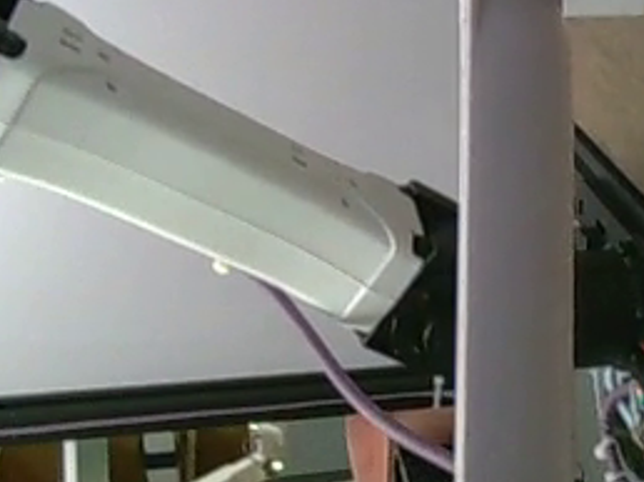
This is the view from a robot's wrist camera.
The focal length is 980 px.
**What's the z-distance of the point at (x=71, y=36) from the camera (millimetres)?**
411 millimetres

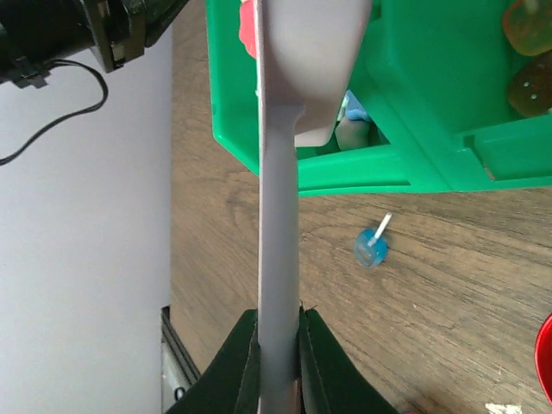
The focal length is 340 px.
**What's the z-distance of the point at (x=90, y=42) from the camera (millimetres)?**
180 millimetres

